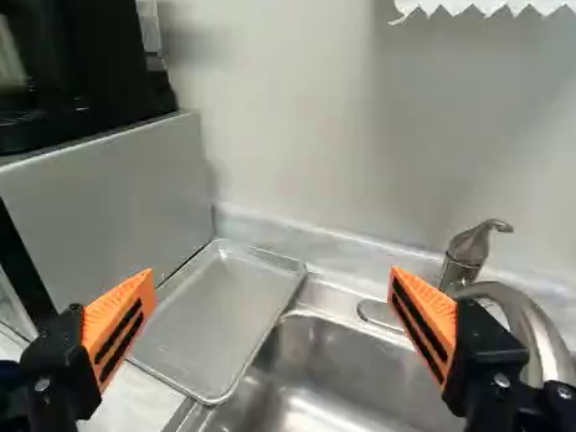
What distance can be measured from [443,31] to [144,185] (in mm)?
486

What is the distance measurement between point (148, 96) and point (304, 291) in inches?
17.34

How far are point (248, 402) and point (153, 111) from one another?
493 mm

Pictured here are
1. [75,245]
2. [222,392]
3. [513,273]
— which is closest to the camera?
[75,245]

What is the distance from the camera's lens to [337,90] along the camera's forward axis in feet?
1.61

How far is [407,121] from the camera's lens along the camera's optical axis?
47.5 cm

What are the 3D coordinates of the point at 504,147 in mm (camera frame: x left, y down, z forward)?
(-314, -101, 443)

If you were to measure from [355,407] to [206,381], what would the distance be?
0.992ft

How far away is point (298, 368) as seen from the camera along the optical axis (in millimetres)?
568

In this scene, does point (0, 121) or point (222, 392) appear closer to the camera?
point (0, 121)

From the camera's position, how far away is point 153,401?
0.39 metres

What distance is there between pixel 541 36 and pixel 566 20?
0.088 ft

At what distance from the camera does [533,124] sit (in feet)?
1.37

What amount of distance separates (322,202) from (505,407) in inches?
19.98

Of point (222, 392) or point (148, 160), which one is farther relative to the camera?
point (148, 160)

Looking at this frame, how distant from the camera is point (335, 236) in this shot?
599 mm

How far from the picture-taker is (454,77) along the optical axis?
425mm

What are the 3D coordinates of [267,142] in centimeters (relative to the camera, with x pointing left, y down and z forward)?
(4.2, -14.9, 58.4)

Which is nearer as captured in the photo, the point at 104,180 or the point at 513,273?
the point at 104,180

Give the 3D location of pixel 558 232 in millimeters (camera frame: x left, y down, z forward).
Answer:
(-410, 25, 468)

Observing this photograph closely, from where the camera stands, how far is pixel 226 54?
0.53m

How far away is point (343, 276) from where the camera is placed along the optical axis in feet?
2.01

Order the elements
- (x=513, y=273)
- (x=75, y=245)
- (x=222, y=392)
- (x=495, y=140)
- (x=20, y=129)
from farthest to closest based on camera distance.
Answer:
(x=513, y=273) → (x=495, y=140) → (x=222, y=392) → (x=75, y=245) → (x=20, y=129)
